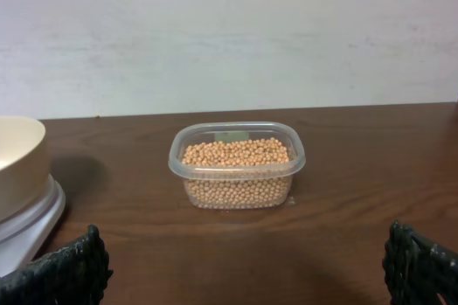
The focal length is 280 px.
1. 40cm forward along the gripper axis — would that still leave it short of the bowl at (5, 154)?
no
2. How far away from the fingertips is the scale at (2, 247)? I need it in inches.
11.9
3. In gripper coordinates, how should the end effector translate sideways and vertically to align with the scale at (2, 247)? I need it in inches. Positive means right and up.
[-9.3, -4.9]
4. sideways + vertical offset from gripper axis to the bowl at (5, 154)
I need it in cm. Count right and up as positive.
[-29.7, -7.3]
